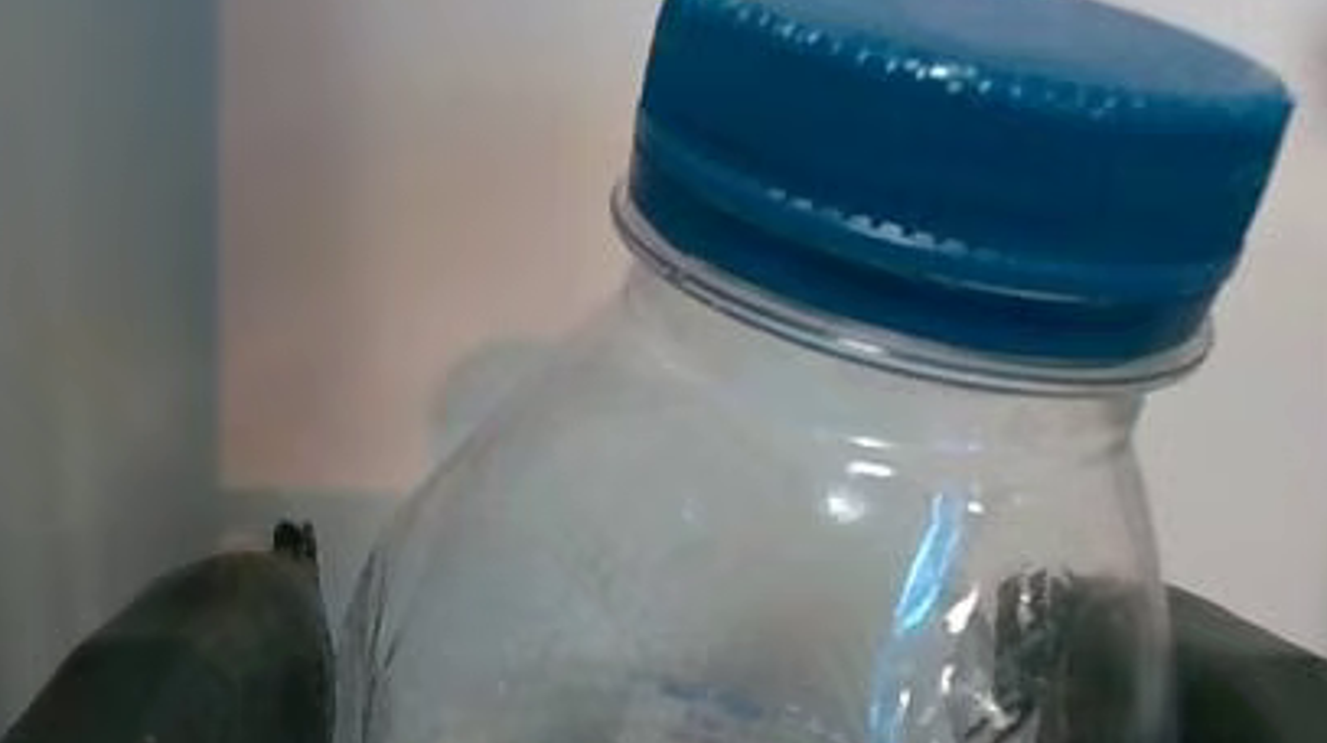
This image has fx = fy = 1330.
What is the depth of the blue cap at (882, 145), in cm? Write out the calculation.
Actual span ≈ 3.0 cm
Edges: (642, 81), (1244, 242)
Span in the image = √((1244 − 642)² + (242 − 81)²) = 623 px
Distance = focal length × actual span ÷ span in the image = 1330 × 3.0 ÷ 623 = 6.4 cm
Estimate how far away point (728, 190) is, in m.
0.07
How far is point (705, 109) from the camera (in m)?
0.06
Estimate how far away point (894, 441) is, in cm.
7.4
